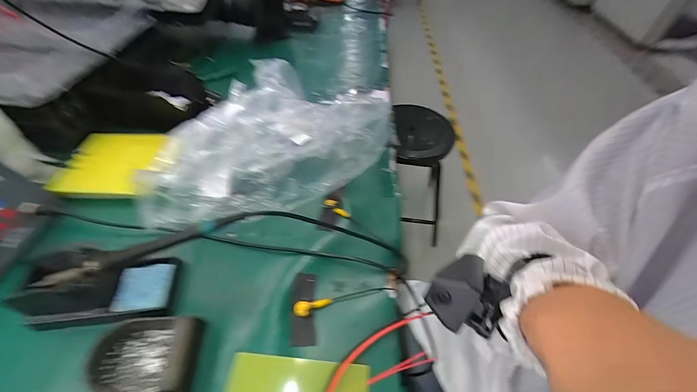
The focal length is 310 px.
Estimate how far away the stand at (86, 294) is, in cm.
34.5
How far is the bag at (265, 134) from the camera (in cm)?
49.3
